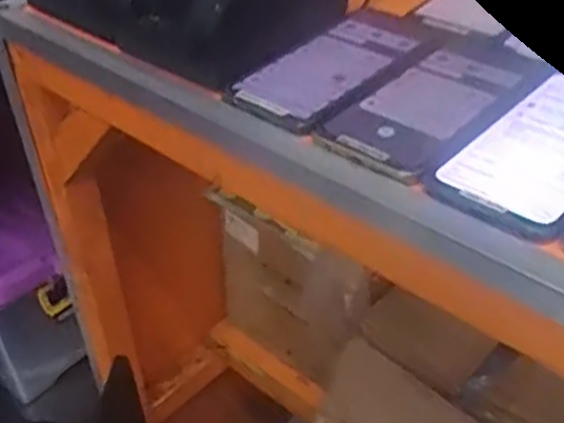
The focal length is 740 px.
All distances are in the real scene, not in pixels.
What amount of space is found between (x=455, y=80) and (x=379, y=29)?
0.10 m

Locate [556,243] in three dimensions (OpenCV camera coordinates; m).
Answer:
(0.142, 0.017, 0.384)

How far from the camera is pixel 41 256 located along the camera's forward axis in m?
1.13

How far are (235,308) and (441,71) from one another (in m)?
0.59

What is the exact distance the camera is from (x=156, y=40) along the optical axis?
0.54 metres

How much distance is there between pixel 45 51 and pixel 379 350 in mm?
473

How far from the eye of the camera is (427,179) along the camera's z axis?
0.42m

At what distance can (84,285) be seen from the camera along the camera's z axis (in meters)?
0.82

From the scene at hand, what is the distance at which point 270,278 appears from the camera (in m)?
0.94

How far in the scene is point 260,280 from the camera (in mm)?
968

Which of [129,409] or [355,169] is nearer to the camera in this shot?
[355,169]

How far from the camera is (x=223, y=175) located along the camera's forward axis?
0.50 metres

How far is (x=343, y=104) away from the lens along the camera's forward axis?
491 mm

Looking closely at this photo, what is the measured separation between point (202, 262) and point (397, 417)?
1.509 ft

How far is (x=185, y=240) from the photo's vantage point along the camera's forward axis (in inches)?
44.27

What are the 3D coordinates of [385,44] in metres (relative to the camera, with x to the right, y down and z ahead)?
(0.077, -0.124, 0.555)

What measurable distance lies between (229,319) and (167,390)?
0.13 meters

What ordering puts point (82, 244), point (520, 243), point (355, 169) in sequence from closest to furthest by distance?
point (520, 243) → point (355, 169) → point (82, 244)

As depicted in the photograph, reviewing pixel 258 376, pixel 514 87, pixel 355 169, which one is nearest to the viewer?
pixel 355 169

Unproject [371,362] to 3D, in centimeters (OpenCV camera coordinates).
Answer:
(10.1, 16.9, 82.2)

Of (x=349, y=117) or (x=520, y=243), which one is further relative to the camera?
(x=349, y=117)

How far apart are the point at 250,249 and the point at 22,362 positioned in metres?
0.46
